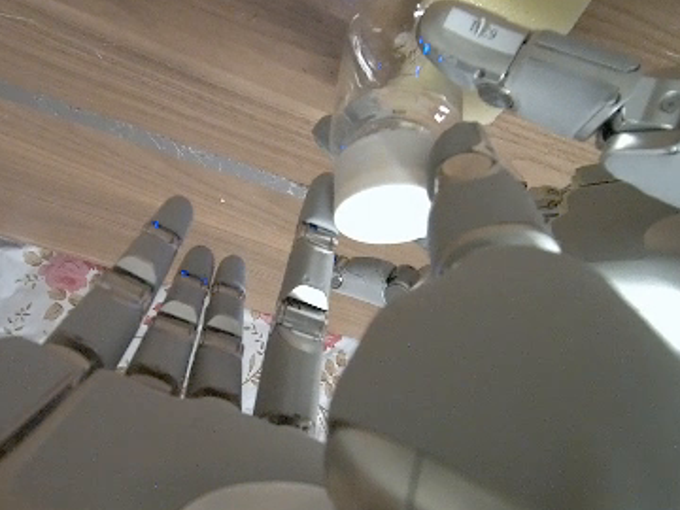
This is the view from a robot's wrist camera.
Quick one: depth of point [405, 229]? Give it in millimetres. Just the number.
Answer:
164
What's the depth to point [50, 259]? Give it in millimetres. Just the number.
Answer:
497
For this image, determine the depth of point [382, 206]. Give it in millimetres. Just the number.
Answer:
154
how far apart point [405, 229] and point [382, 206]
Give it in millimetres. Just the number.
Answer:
15
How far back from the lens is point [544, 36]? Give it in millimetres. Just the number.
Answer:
143
